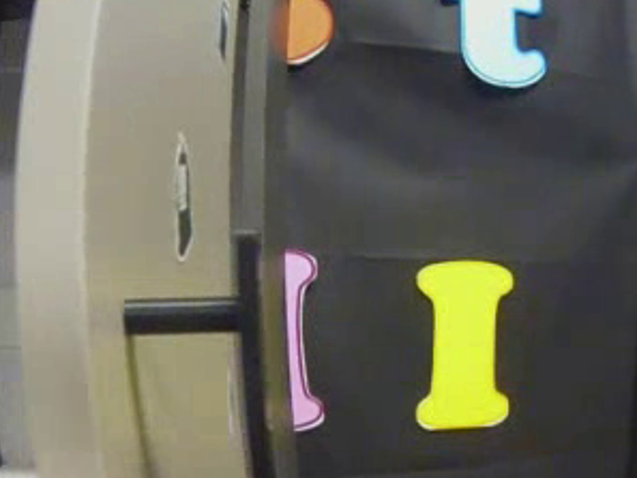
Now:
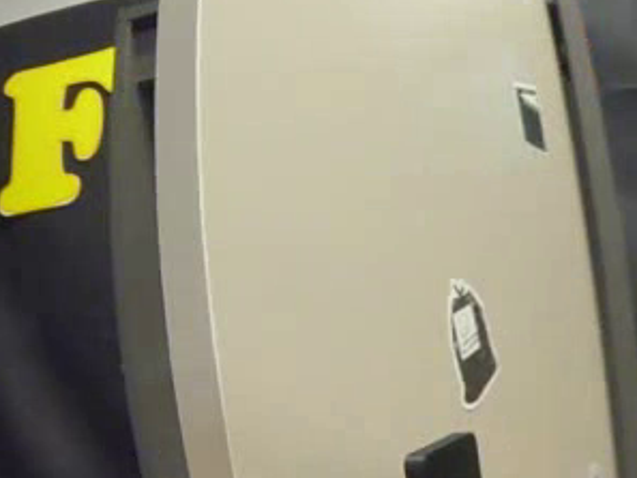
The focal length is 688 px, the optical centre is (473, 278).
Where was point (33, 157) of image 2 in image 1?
out of view
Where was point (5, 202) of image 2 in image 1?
out of view
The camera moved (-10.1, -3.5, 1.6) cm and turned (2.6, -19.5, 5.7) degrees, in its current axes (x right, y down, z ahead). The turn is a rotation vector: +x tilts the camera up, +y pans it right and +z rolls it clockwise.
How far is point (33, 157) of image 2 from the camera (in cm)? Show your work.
In image 1: out of view, so can't triangulate
Depth ≈ 99.3 cm
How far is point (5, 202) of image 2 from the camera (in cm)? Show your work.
In image 1: out of view, so can't triangulate
Depth ≈ 97.9 cm
